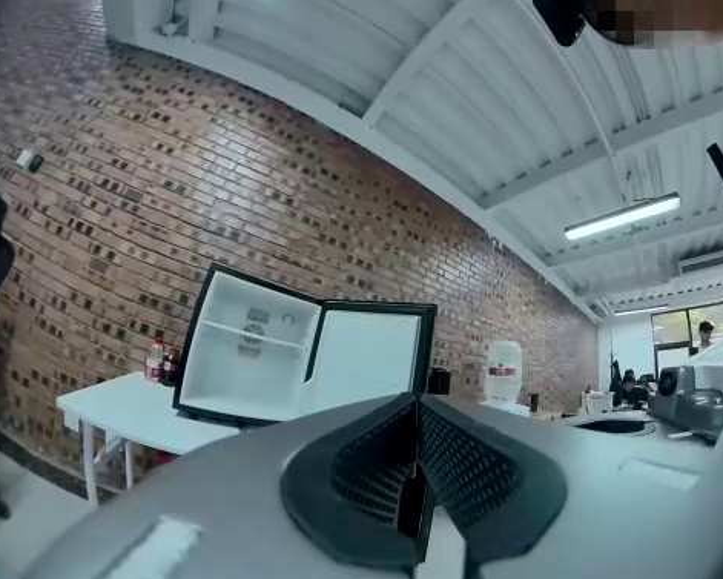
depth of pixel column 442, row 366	60 in
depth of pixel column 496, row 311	75 in
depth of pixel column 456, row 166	76 in
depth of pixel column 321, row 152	54 in
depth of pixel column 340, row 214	54 in
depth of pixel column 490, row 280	76 in
